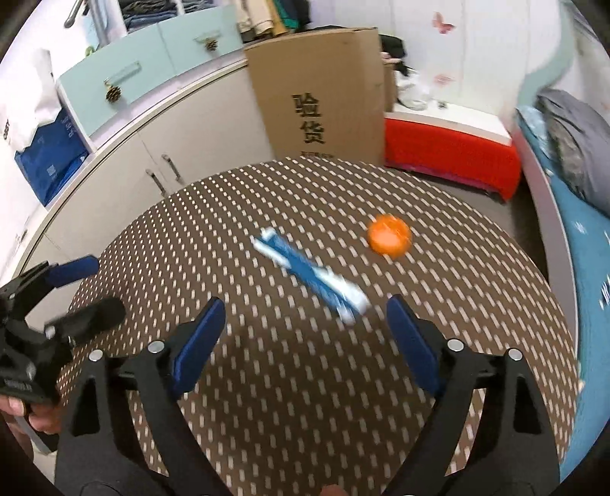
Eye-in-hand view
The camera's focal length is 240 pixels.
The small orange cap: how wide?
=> My estimate is 0.034 m.
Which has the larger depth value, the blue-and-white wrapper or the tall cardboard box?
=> The farther one is the tall cardboard box.
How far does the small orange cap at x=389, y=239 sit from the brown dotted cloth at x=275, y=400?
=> Looks like 0.133 m.
